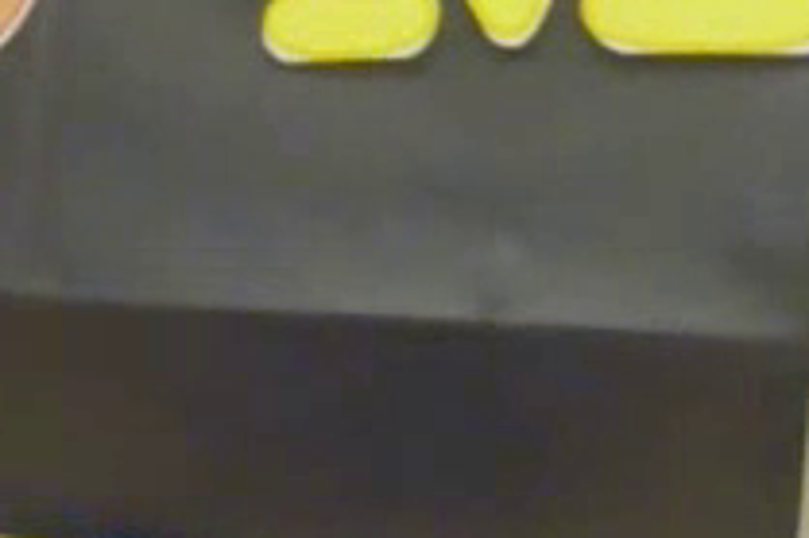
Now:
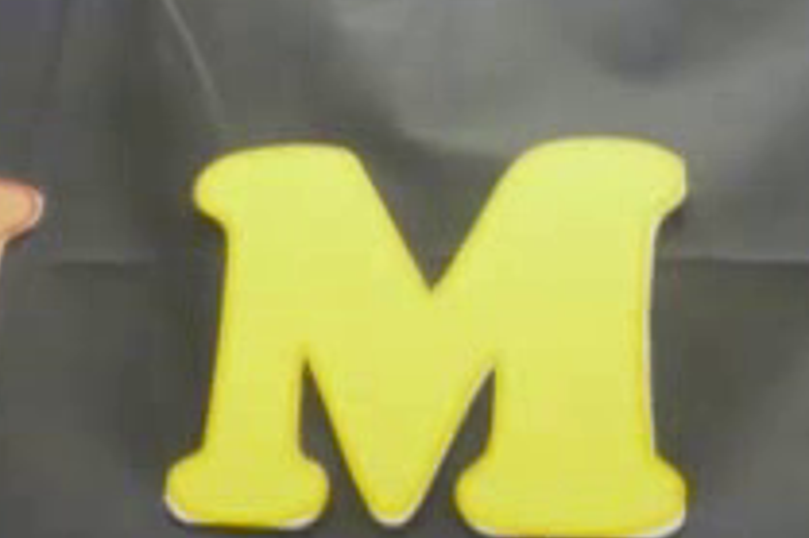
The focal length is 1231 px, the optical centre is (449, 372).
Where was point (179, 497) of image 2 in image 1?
[278, 35]
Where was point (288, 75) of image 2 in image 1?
out of view
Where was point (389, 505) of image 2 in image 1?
[507, 24]
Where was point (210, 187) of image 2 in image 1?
out of view
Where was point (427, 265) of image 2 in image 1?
out of view
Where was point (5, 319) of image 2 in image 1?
out of view
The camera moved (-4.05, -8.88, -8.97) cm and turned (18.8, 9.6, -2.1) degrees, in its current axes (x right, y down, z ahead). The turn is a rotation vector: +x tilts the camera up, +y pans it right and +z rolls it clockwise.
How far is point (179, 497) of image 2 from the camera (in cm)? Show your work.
In image 1: (278, 35)
Lens distortion: too large to triangulate
Depth by eye ~ 84.4 cm
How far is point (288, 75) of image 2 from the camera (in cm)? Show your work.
In image 1: out of view, so can't triangulate
Depth by eye ~ 92.9 cm
